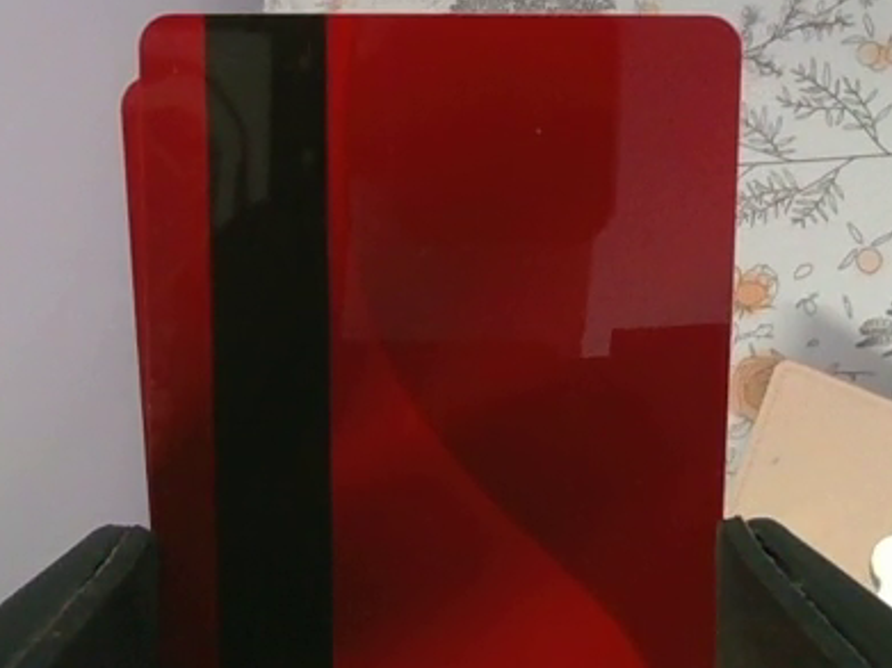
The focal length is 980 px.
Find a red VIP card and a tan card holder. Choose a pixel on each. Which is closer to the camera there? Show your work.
Red VIP card: pixel (434, 185), depth: about 8.7 cm
Tan card holder: pixel (845, 447), depth: about 35.4 cm
Comparison: 8.7 < 35.4
Closer: red VIP card
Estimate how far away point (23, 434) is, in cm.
63.1
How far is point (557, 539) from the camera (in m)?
0.089
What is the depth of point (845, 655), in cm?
6.5
